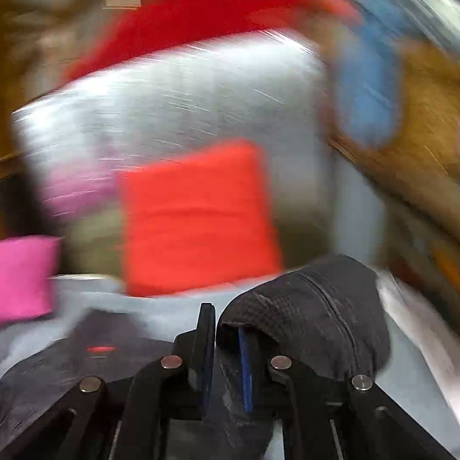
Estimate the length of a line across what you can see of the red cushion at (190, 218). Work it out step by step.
Physical size ≈ 39.7 cm
Edge pixels: (126, 231), (267, 204)
Apparent size = sqrt((267 - 126)^2 + (231 - 204)^2) = 144 px
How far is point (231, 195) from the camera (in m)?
0.681
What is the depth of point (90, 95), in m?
0.665
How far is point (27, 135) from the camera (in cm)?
69.7
